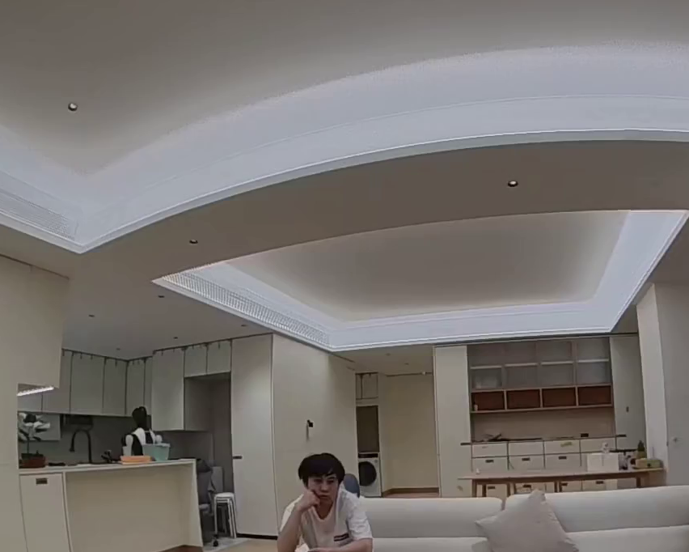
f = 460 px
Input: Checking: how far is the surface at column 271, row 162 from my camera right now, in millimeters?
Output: 2406
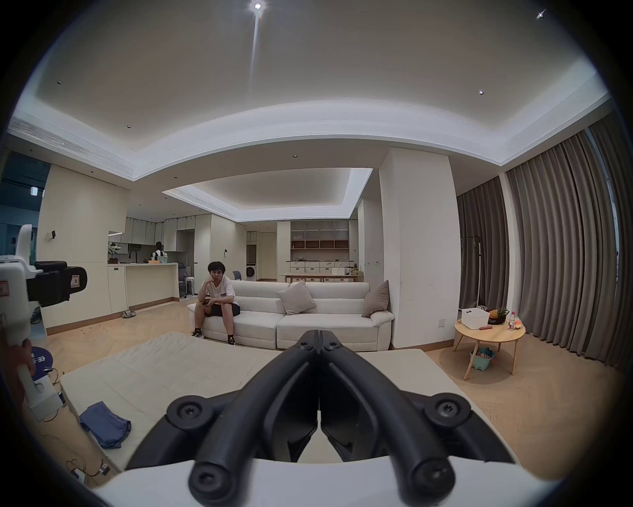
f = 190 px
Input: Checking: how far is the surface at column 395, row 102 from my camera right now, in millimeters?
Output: 1493
